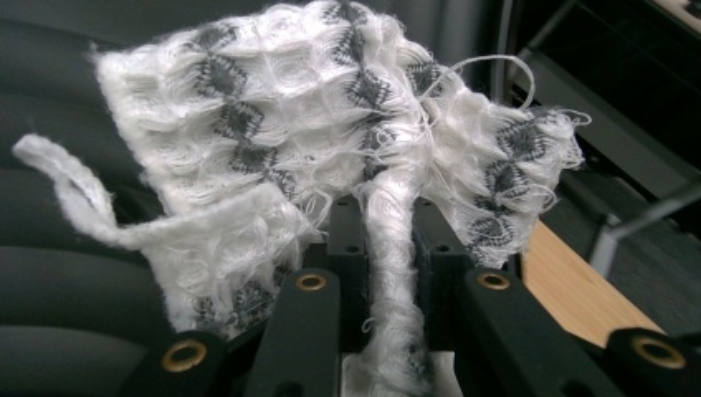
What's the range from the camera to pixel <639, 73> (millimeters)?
I'd estimate 1276 mm.
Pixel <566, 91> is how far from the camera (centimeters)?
That's 136 cm.
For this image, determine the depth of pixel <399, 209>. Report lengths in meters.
The depth is 0.09 m.
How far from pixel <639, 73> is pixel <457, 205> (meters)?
roughly 1.58 m
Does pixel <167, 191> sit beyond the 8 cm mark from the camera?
Yes
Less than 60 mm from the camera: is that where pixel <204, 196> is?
No
